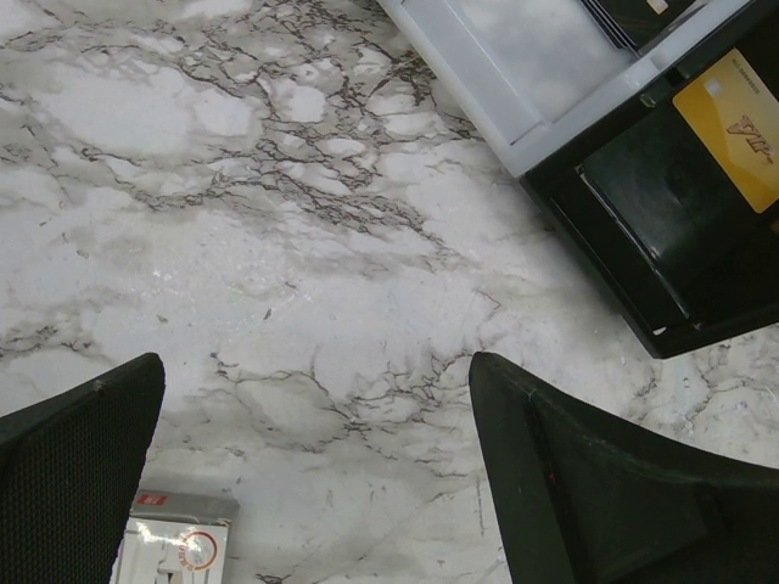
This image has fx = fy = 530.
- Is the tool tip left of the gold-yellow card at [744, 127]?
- Yes
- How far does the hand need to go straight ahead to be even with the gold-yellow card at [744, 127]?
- About 19.1 centimetres, forward only.
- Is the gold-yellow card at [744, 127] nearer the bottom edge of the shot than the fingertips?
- No.
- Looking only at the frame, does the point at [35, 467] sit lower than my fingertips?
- Yes.
